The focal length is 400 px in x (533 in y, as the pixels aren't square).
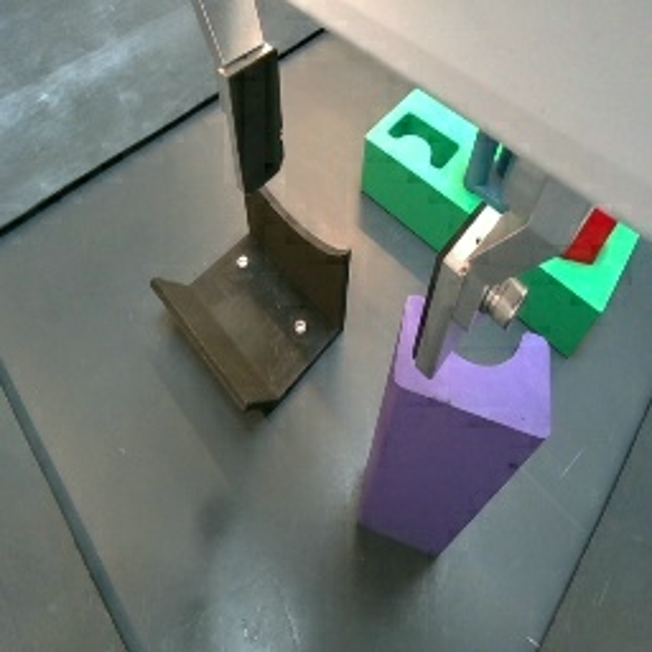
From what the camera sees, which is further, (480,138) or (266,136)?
(480,138)

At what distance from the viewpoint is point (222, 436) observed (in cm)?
30.1

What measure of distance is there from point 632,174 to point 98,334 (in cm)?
36.7

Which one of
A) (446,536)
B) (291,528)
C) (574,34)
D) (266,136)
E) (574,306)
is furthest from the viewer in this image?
(574,306)

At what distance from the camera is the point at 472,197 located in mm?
345

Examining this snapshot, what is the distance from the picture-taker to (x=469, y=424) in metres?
0.153

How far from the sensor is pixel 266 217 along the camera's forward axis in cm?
34.2

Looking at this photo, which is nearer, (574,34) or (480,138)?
(574,34)

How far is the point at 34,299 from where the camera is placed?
354mm

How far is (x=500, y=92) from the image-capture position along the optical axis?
0.070m

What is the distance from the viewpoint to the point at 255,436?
30.1cm

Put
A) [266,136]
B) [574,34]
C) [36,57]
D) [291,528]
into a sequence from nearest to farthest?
[574,34] → [266,136] → [291,528] → [36,57]

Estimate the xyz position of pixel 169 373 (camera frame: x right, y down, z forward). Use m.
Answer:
(-0.122, 0.029, 0.324)

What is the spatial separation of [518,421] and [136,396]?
0.908 ft

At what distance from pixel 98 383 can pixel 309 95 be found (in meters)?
0.350

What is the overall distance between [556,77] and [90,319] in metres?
0.371

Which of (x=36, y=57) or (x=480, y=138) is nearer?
(x=480, y=138)

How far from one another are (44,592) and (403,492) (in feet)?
0.694

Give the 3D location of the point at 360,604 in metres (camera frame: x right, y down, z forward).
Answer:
(0.027, 0.134, 0.253)

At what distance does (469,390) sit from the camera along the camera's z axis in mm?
151

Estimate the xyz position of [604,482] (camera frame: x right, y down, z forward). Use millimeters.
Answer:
(210, 86, 288)

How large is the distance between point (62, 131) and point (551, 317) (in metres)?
0.486

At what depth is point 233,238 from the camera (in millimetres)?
390
